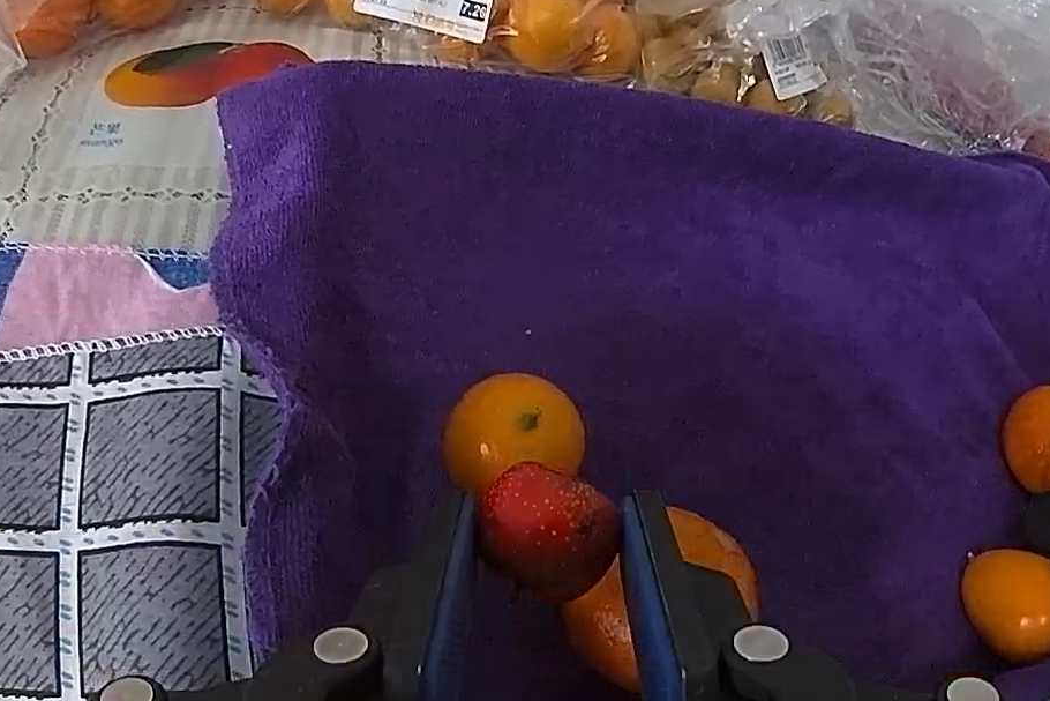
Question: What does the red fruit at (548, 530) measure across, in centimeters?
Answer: 2.3 cm

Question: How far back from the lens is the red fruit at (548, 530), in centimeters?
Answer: 10.8 cm

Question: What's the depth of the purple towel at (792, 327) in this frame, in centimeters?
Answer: 22.3 cm

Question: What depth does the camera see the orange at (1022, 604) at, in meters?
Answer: 0.153 m

